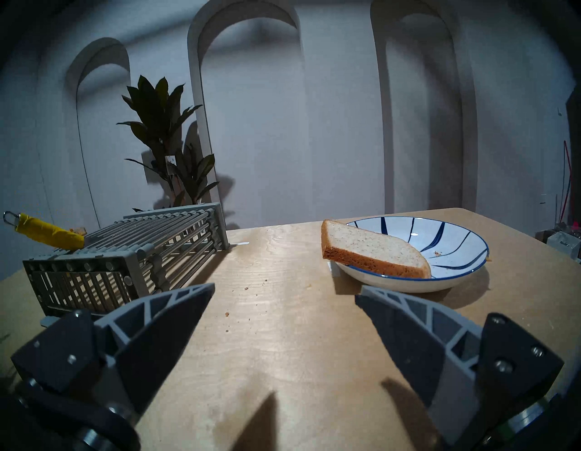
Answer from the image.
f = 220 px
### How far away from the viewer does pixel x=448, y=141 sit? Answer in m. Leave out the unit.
1.63

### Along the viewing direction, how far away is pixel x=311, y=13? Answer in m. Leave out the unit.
1.26

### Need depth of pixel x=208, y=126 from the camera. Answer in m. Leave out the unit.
1.67

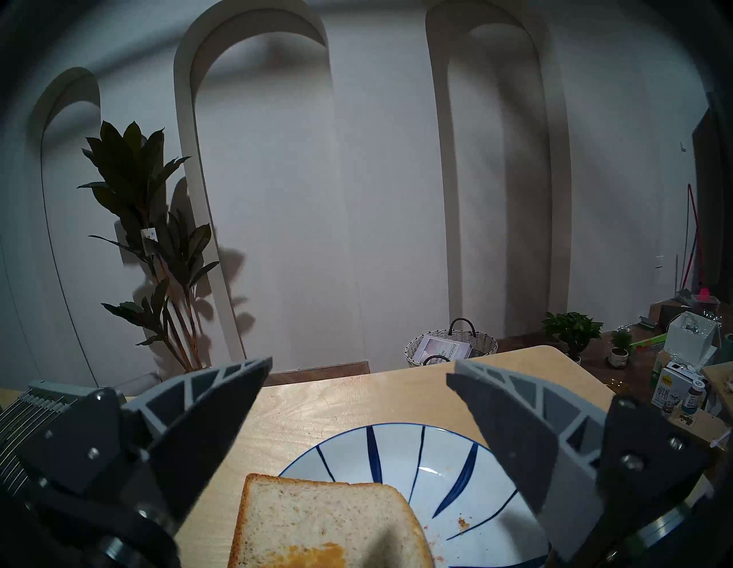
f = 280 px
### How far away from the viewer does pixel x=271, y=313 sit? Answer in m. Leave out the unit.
1.72

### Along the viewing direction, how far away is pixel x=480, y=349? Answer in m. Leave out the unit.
1.24

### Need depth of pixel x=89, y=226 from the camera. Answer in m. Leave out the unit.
1.47

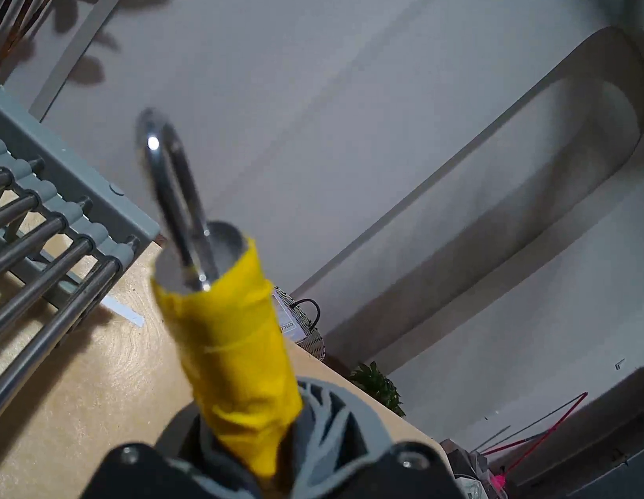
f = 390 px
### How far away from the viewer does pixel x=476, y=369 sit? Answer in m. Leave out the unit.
2.17

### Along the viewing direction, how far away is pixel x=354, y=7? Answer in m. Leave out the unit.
1.39

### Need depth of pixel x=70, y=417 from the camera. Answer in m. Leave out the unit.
0.18

